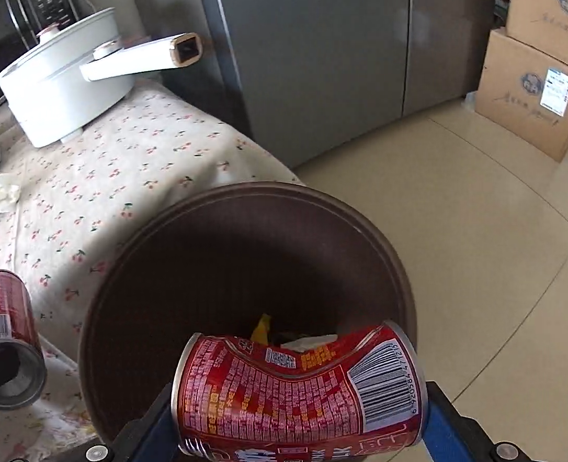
Find the distance between the point at column 82, row 318 and the camera.
about 257 millimetres

Is the point at column 438, row 123 more distant from the camera than 1000 millimetres?
no

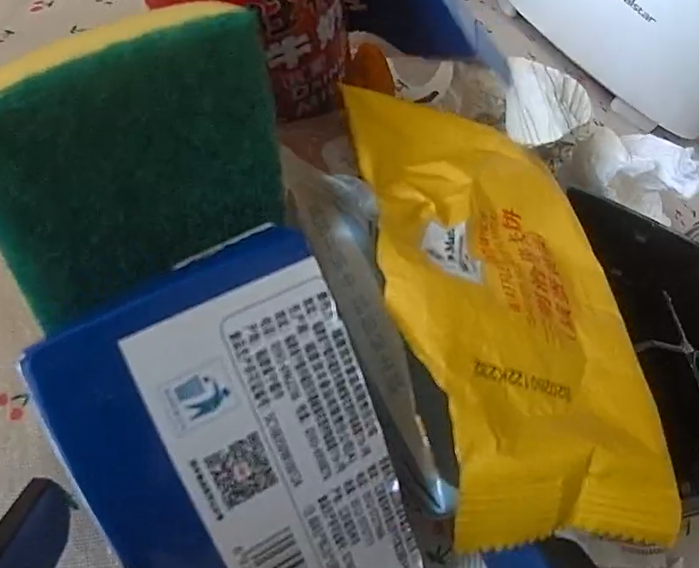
Find the distance between the point at column 31, row 550 and the camera.
about 76 millimetres

Is the point at column 210, row 113 more distant from the camera than 40 millimetres?
yes

